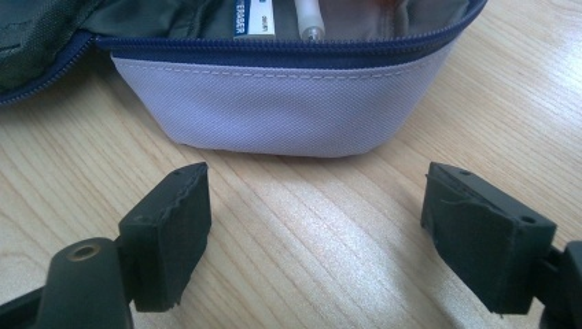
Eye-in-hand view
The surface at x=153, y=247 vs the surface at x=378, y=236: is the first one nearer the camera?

yes

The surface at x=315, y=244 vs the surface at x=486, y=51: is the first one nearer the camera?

yes

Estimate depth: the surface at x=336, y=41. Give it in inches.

3 inches

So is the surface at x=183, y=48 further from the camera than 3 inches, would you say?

yes

